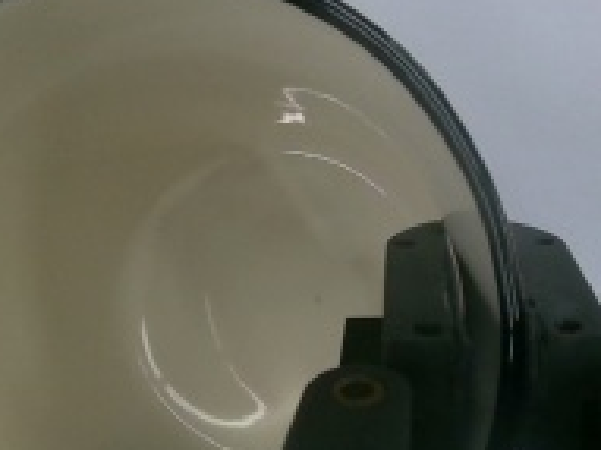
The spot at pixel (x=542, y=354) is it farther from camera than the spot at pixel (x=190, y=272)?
nope
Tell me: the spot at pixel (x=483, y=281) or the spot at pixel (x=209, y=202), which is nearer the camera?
spot at pixel (x=483, y=281)
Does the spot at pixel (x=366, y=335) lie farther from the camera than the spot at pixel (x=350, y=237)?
nope
